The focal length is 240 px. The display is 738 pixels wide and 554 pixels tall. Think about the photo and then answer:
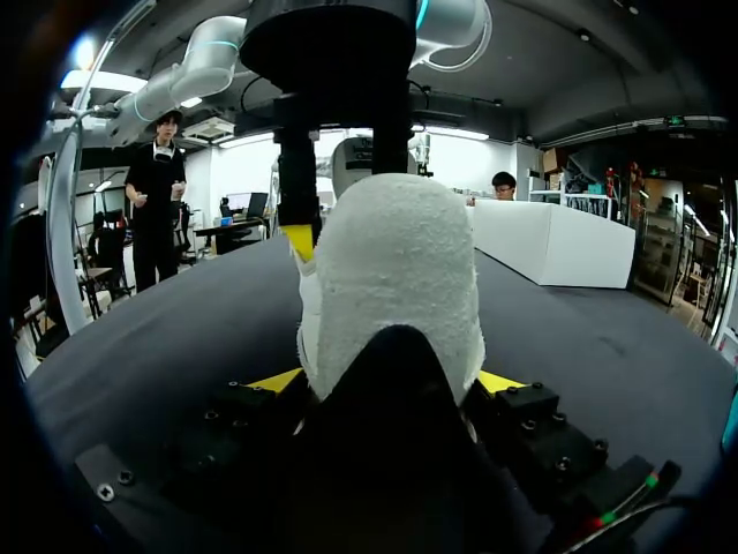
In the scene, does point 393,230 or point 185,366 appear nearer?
point 393,230

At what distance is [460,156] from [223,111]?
15.685 feet

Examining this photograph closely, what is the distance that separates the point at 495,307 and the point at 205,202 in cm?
623.4

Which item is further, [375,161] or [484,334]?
[484,334]

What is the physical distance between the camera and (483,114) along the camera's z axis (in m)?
3.779

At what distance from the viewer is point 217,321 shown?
20.4cm

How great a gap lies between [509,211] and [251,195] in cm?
212.7

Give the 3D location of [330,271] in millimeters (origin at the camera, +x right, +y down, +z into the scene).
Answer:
(-18, -4, 75)

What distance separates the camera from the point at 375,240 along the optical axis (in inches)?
2.81

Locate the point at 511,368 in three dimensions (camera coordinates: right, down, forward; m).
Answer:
(0.095, 0.065, 0.159)

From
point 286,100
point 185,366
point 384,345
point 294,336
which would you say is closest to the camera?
point 384,345

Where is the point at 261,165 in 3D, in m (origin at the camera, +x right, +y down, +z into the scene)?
(-2.688, -2.545, 4.265)

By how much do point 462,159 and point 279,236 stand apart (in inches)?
174.12

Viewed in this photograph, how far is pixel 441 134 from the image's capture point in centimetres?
400.6

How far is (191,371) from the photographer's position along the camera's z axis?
0.424 feet

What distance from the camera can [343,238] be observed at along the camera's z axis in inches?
2.88

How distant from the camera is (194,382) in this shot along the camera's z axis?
11.9 cm

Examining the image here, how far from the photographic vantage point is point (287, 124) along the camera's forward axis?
0.100 metres

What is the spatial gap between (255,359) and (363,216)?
0.487 ft

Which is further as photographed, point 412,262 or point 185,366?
point 185,366

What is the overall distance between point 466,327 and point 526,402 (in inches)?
1.34

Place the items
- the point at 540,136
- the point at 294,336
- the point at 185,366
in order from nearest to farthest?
the point at 185,366, the point at 294,336, the point at 540,136

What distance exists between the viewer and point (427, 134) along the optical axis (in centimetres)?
141.2
